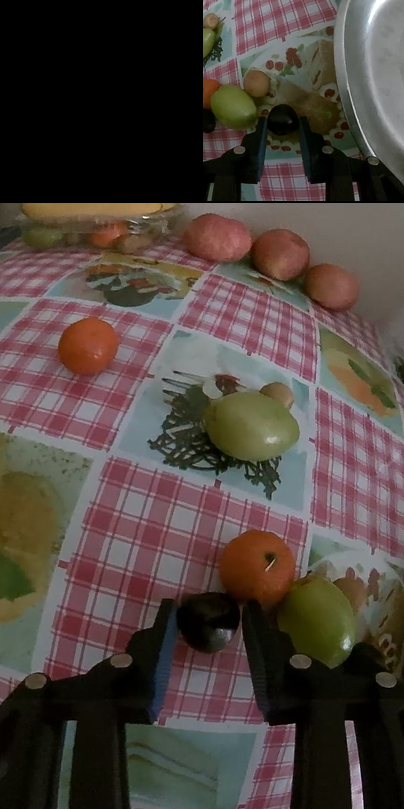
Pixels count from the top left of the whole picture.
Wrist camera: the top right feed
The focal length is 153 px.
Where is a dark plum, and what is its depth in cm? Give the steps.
Position in the image: (283, 117)
Edge pixels: (277, 105), (286, 135)
Span in pixels = √((286 − 277)² + (135 − 105)²) = 31 px
Actual span ≈ 2.6 cm
Distance = focal length × actual span / span in pixels = 153 × 2.6 / 31 = 12.8 cm
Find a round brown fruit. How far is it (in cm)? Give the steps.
Position in the image: (257, 83)
Edge pixels: (243, 83), (270, 83)
Span in pixels = 270 − 243 = 27 px
Actual span ≈ 2.6 cm
Distance = focal length × actual span / span in pixels = 153 × 2.6 / 27 = 14.7 cm
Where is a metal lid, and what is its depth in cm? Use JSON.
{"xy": [394, 10], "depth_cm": 10.8}
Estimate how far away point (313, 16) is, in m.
0.14
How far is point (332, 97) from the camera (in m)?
0.13
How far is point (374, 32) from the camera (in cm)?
11.5
